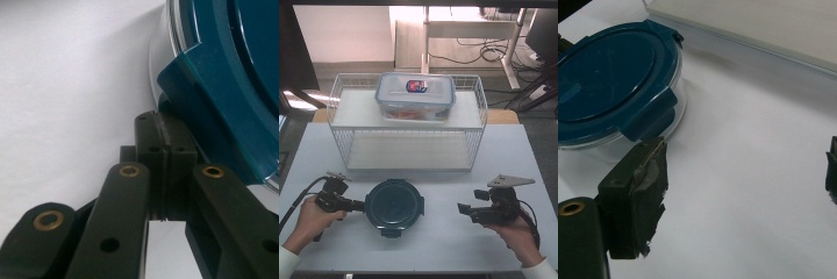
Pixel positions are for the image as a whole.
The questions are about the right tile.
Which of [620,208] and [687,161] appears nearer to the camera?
[620,208]

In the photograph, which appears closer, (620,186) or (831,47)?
(620,186)

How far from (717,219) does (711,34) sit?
0.243 meters

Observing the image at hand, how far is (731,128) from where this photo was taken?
9.54 inches

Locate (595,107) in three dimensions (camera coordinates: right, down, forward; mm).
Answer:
(-78, -25, 205)

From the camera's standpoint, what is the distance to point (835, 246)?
16.1 cm

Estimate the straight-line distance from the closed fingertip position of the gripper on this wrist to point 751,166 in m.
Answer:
0.107

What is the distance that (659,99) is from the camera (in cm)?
19.3

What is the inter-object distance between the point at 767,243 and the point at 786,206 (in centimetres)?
3.1

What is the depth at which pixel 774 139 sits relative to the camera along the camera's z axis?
22.0 centimetres

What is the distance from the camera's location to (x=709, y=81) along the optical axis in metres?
0.287

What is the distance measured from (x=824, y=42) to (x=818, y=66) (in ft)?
0.088

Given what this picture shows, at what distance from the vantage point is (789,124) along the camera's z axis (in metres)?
0.223

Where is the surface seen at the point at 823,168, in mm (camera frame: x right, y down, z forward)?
(101, 23, 192)

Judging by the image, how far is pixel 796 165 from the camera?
7.90 inches

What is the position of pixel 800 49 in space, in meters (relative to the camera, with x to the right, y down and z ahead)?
(0.105, -0.092, 0.248)

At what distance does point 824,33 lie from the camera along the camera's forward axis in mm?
248

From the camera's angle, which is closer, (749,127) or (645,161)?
(645,161)

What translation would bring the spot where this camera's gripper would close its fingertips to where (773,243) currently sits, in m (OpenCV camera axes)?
(0.033, 0.068, 0.065)

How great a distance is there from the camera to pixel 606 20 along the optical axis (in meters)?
0.450

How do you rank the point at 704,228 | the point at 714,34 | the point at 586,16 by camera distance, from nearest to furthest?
the point at 704,228 < the point at 714,34 < the point at 586,16

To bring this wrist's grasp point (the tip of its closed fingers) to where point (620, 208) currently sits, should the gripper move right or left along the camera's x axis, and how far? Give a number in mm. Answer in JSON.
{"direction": "left", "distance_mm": 43}

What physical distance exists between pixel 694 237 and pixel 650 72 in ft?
0.444

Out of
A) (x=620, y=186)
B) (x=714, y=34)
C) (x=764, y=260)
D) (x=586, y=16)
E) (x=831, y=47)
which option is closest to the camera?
(x=620, y=186)

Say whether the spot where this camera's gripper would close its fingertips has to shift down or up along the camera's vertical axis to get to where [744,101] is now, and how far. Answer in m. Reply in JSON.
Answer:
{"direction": "up", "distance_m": 0.045}

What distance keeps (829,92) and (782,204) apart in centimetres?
11.8

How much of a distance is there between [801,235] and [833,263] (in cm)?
2.6
